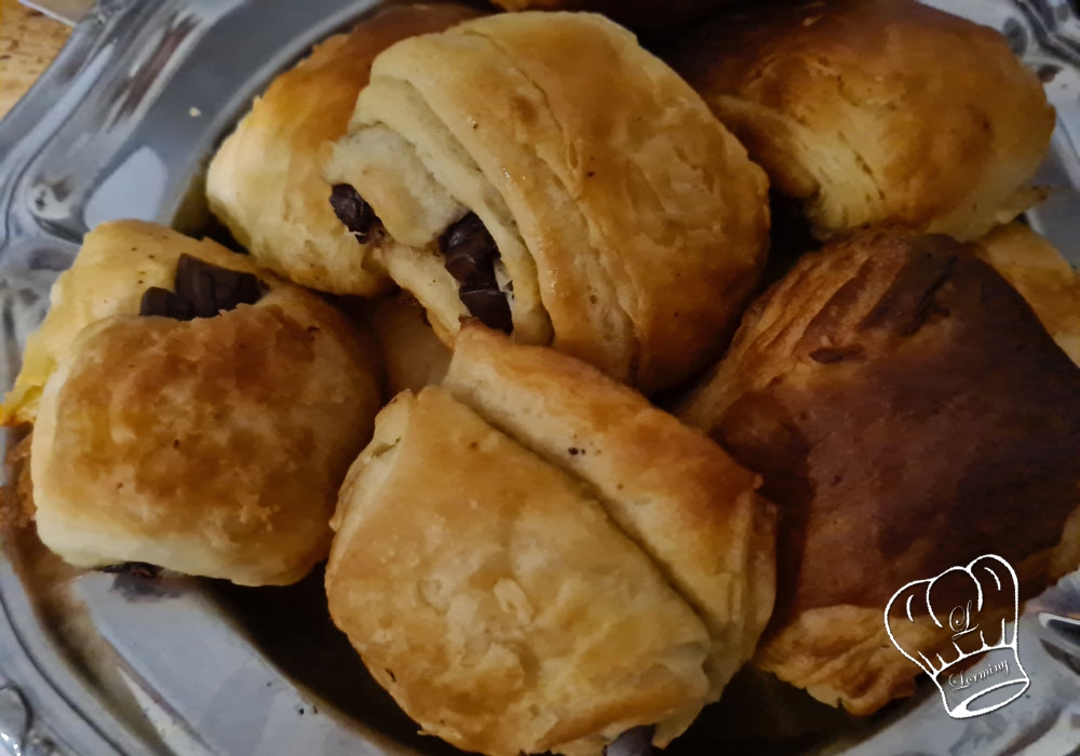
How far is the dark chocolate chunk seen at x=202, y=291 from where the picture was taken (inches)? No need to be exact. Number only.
9

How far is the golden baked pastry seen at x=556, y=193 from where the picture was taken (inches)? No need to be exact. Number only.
8

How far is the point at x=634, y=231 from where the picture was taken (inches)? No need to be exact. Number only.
8

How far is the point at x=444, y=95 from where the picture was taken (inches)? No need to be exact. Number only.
8

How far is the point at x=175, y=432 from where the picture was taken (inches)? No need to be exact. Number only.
8

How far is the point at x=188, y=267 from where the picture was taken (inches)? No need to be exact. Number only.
9

